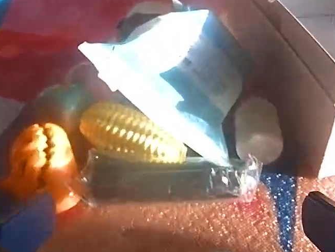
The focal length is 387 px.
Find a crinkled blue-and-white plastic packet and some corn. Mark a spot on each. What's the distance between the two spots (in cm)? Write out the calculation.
Crinkled blue-and-white plastic packet: pixel (176, 75), depth ~ 20.0 cm
Corn: pixel (129, 132), depth ~ 20.4 cm
Difference in the image plane ~ 3.9 cm
Depth difference = 20.4 - 20.0 = 0.4 cm
Total distance = sqrt(difference in the image plane**2 + depth difference**2) = sqrt(3.9**2 + 0.4**2) = 3.9 cm
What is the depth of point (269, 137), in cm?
20.9
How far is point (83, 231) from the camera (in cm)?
18.3
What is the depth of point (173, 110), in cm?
19.9
